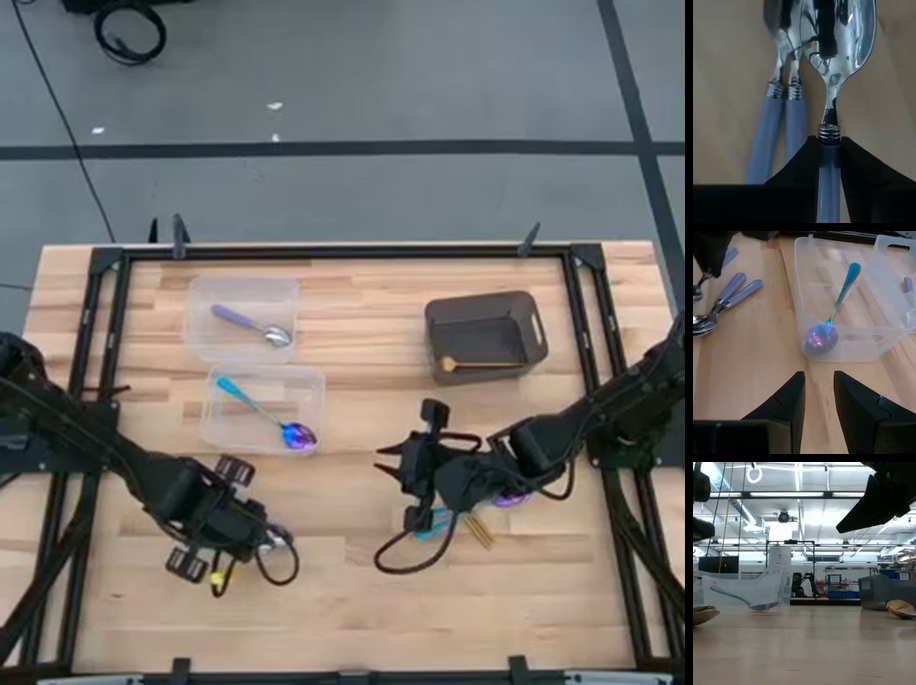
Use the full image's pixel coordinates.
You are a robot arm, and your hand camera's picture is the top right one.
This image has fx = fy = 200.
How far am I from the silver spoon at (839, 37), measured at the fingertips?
roughly 5.7 centimetres
